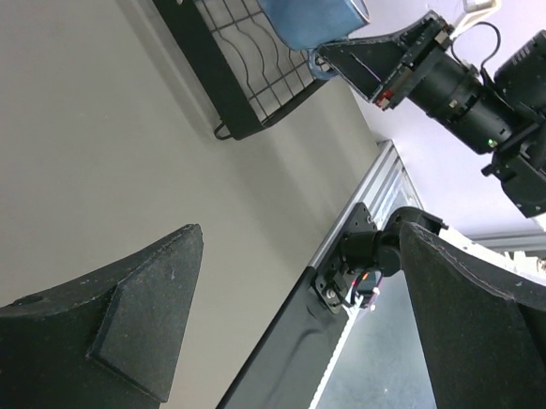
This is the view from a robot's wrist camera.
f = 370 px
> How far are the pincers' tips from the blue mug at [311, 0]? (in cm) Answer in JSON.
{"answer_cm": 28}
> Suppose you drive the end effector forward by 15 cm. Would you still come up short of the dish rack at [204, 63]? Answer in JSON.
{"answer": true}
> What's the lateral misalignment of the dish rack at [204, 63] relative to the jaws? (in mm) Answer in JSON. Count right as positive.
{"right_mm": -104}
